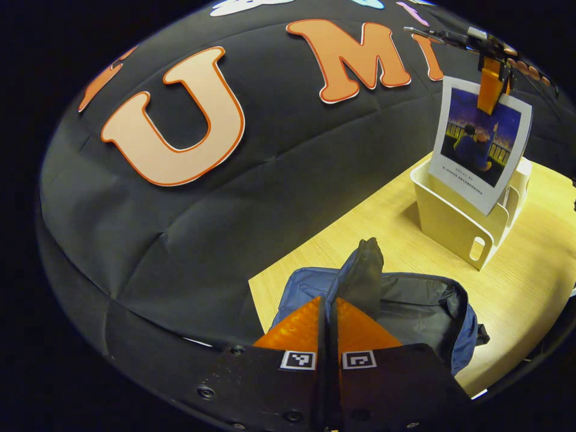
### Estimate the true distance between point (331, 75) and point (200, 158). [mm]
About 355 mm, straight-line.

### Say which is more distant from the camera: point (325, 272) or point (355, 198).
Point (355, 198).

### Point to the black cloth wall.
(177, 239)

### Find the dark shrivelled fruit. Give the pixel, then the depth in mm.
The camera can't see the dark shrivelled fruit from here.

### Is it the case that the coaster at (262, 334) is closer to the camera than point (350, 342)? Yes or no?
This image doesn't seem to have a coaster in it.

